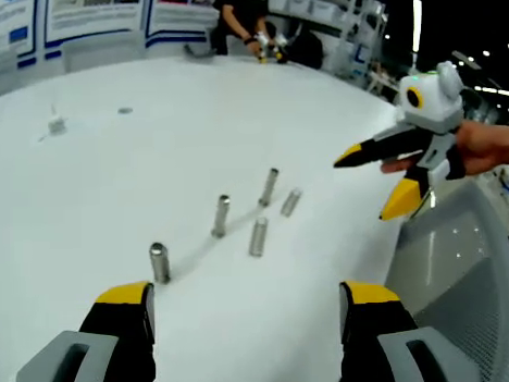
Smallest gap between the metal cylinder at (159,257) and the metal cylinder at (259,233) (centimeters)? 9.3
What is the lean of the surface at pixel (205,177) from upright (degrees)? 90
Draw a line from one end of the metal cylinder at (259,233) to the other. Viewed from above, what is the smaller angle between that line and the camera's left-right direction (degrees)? 80
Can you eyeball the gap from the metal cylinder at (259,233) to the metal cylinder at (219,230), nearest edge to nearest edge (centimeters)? 3.1
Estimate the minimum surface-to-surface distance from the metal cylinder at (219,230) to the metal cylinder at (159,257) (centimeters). 7.3
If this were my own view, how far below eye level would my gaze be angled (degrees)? 40
